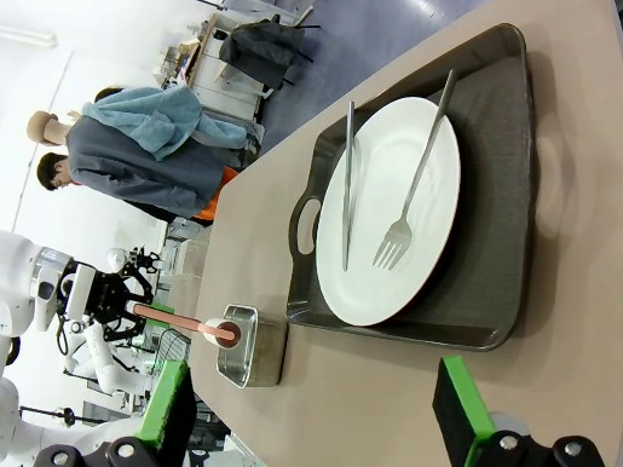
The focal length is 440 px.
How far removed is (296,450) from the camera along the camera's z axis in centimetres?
54.7

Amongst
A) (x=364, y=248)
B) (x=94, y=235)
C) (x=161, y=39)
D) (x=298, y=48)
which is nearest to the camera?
(x=364, y=248)

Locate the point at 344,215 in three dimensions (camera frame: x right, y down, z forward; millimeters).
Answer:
(40, -22, 545)

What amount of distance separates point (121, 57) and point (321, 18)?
8.529 ft

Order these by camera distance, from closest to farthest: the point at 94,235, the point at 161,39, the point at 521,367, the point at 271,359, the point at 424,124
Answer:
the point at 521,367 → the point at 424,124 → the point at 271,359 → the point at 94,235 → the point at 161,39

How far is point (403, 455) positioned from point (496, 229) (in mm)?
225

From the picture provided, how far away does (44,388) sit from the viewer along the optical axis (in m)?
3.527

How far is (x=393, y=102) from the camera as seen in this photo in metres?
0.496

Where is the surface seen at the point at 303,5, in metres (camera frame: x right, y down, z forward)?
(-0.094, -2.220, 3.896)

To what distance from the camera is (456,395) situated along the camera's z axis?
111 mm

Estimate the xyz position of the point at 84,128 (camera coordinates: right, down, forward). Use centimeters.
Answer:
(-106.0, -49.5, 183.0)

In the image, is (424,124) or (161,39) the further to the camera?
(161,39)

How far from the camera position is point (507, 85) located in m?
0.360

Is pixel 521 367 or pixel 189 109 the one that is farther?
pixel 189 109

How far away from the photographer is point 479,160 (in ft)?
1.236

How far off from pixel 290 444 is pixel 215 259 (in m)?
0.680

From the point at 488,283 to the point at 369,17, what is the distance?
9.105ft

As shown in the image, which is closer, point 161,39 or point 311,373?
point 311,373

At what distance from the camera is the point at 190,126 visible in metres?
2.072

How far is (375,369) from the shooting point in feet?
1.469

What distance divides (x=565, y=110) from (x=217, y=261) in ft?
3.227

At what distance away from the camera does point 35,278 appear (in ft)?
1.830

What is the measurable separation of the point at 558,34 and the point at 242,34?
10.560 ft
